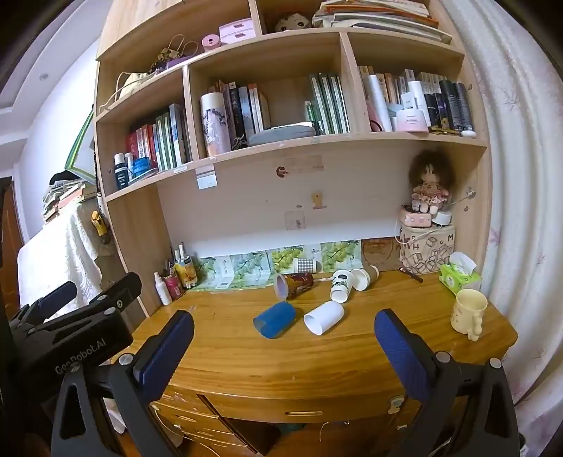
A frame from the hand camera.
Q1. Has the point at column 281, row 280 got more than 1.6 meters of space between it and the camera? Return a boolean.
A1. False

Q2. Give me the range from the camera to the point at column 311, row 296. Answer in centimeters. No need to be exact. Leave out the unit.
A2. 68

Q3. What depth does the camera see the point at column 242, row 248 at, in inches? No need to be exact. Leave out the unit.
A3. 34

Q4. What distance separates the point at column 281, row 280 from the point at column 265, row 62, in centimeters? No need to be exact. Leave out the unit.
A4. 67

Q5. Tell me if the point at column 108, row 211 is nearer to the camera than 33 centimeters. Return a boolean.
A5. False

